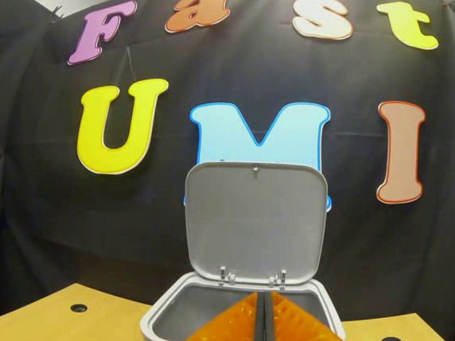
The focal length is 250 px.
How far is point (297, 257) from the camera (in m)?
0.358
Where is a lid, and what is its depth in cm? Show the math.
Pixel: (255, 201)
Endpoints: (185, 220), (324, 225)
Size in the image = sqrt((324 - 185)**2 + (225 - 220)**2) = 139 px
True size ~ 19.5 cm
Depth = focal length * true size / size in the image = 250 * 19.5 / 139 = 35.1 cm
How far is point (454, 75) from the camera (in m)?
0.550
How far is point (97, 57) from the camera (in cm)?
60.1
